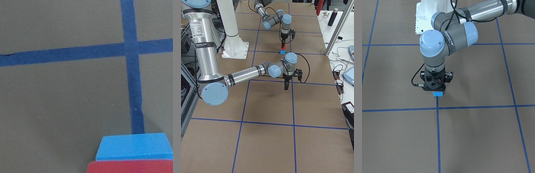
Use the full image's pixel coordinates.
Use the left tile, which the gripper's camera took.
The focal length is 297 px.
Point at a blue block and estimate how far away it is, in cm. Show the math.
Position in the image: (135, 147)
Edge pixels: (98, 147), (170, 146)
Size in the image = √((170 - 98)² + (147 - 146)²) = 72 px
Real size ≈ 4.8 cm
Distance = focal length · real size / size in the image = 297 · 4.8 / 72 = 19.8 cm
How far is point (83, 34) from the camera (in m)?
0.228
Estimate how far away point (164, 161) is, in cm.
16.5
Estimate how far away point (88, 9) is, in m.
0.227
